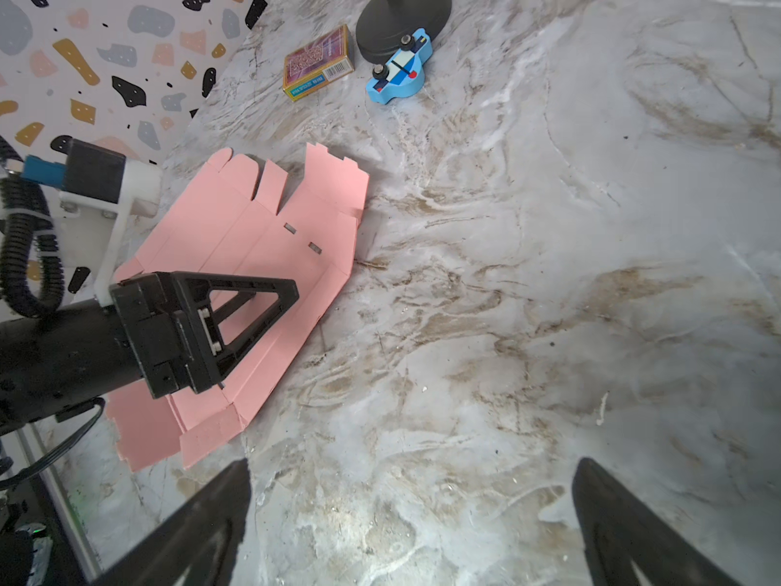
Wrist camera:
Looking at this image, if the gripper moves 7 inches forward, will the fingertips travel beyond the blue toy car at pixel 400,69? Reply YES or NO.
Answer:
NO
are my fingertips left of the small card pack at pixel 318,61? Reply YES or NO.
Answer:
NO
Imagine sliding the blue toy car at pixel 400,69 to where the small card pack at pixel 318,61 is: how far left/right, up/down and forward/back does it go, by the camera's axes?
Answer:
left by 3.9 inches, then up by 1.7 inches, then forward by 2.3 inches
